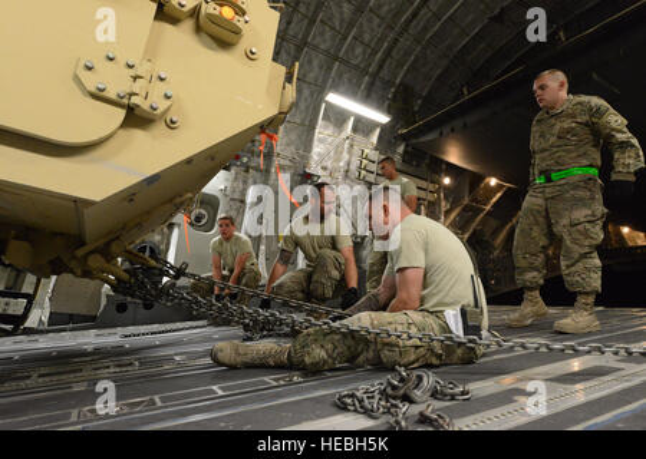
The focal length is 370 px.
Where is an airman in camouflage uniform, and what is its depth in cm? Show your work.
Pixel: (401, 291)
Edges: (228, 366), (467, 257)
Span in the image = √((467 − 228)² + (366 − 257)²) = 263 px
True span ≈ 102.2 cm
Depth = focal length × true span ÷ span in the image = 370 × 102.2 ÷ 263 = 143.8 cm
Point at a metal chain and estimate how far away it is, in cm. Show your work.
Pixel: (402, 398)
Edges: (335, 399), (470, 396)
Span in the image = √((470 − 335)² + (399 − 396)²) = 135 px
True span ≈ 37.8 cm
Depth = focal length × true span ÷ span in the image = 370 × 37.8 ÷ 135 = 103.6 cm
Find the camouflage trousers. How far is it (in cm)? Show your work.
Pixel: (378, 347)
Edges: (290, 349), (481, 347)
Span in the image = √((481 − 290)² + (349 − 347)²) = 191 px
True span ≈ 70.8 cm
Depth = focal length × true span ÷ span in the image = 370 × 70.8 ÷ 191 = 137.2 cm
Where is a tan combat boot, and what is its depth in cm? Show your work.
Pixel: (250, 355)
Edges: (211, 355), (286, 355)
Span in the image = 286 − 211 = 75 px
True span ≈ 29.5 cm
Depth = focal length × true span ÷ span in the image = 370 × 29.5 ÷ 75 = 145.5 cm
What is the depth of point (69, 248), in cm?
143.4
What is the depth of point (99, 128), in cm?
94.4
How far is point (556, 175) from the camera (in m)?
2.131
